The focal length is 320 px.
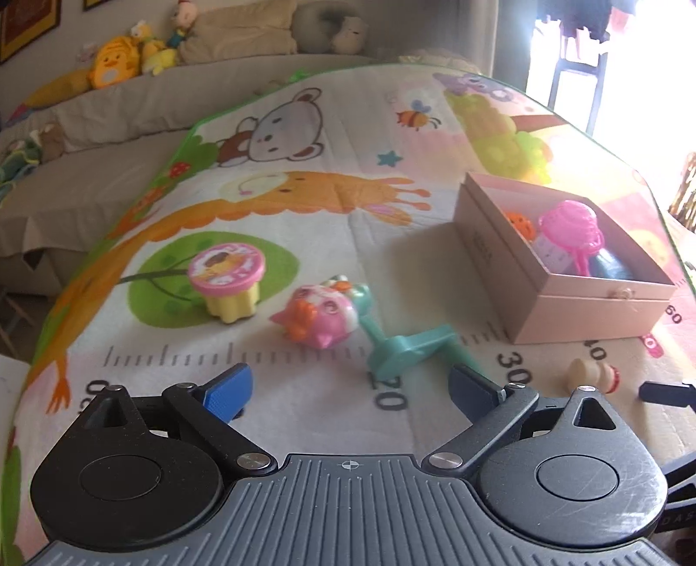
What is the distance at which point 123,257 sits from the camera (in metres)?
0.307

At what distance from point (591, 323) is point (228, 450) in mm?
281

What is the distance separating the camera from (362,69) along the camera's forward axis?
24.44 inches

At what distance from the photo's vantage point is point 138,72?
96.7 centimetres

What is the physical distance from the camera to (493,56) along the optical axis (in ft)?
2.325

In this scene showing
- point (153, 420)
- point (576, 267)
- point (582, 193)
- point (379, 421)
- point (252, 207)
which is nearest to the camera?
point (153, 420)

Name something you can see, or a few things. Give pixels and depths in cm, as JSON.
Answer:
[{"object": "pink owl toy", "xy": [322, 315], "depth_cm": 19.4}, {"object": "teal crank toy", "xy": [409, 353], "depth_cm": 19.5}, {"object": "red cap", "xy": [615, 379], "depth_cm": 17.6}, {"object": "pink open box", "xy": [491, 257], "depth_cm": 27.2}, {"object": "pink-topped yellow stamp", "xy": [229, 278], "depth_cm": 20.6}]

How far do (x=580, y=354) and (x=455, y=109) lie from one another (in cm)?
49.8

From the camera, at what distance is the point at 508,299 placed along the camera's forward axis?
23.9 cm

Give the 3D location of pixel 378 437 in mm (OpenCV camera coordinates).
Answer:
(17, 85, 171)

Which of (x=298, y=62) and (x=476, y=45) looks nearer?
(x=476, y=45)

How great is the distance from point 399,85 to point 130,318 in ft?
2.050

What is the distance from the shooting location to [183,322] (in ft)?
0.741

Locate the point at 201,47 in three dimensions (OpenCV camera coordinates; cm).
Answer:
(-56.8, -92.7, 89.8)

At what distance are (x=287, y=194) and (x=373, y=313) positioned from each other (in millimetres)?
232

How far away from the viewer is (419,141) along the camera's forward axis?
536 mm

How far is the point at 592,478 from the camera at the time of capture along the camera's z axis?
44 millimetres

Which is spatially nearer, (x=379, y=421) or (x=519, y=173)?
(x=379, y=421)
